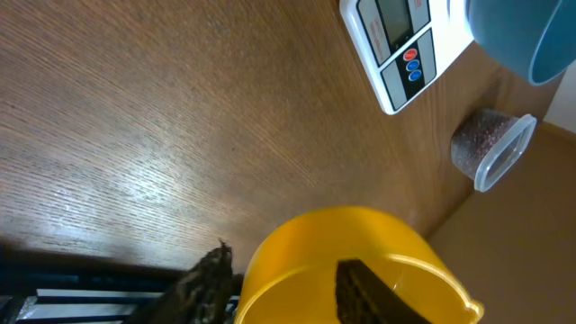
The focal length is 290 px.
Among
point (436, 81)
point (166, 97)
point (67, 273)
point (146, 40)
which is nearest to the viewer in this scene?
point (146, 40)

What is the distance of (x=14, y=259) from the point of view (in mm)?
176

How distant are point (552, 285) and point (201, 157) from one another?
971mm

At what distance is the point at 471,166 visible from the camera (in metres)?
0.476

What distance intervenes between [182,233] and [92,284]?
7.0cm

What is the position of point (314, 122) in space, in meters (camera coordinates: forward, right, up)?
(0.263, 0.023, 0.036)

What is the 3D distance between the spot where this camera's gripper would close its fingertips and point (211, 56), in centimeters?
13.3

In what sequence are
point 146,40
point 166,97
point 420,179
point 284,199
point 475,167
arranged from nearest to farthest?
point 146,40
point 166,97
point 284,199
point 475,167
point 420,179

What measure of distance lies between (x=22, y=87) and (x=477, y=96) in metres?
0.533

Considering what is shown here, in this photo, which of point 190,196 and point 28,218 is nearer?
point 28,218

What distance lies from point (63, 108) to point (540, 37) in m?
0.275

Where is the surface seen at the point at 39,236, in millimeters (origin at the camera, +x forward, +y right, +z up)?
(177, -152, -45)

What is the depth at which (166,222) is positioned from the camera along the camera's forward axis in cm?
22.9

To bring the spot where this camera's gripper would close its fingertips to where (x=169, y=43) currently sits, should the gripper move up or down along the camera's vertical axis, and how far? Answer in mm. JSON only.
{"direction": "up", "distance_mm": 98}

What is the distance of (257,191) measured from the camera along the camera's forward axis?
0.898ft

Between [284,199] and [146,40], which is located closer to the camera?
[146,40]

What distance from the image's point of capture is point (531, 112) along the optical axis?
72.7 cm

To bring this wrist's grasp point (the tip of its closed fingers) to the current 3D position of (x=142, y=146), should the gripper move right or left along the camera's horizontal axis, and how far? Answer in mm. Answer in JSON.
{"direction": "left", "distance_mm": 90}

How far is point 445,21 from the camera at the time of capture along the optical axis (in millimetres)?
248

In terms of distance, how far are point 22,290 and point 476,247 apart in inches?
39.40

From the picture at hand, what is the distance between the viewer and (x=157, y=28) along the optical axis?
0.490ft

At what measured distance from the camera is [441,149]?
499mm

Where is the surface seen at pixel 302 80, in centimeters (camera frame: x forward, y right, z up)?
(22.7, 1.1, 6.4)

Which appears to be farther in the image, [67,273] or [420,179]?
[420,179]

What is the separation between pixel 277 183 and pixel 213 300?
8.62 inches

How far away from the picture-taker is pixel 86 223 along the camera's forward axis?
7.47 inches

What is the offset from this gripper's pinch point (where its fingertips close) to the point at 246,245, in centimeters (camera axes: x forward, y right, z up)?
(22.1, -4.5, -5.6)
